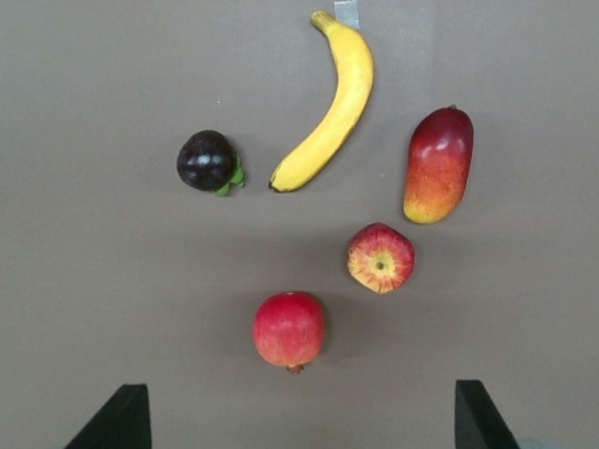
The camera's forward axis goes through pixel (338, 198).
Express the red-yellow mango's location in a fingertip-centered frame whose axes match the camera (x right, y down, z forward). Units: centimeters.
(11.0, -9.5, 34.0)
Quick one: the red pomegranate relative to the gripper fingertips, in centimeters, axes x right, y down, z forward?
(-3.9, 7.4, 36.9)
what's the x/y/z offset of the long yellow banana from the fingertips in centimeters? camera axes: x right, y down, z forward
(0.8, -15.2, 35.7)
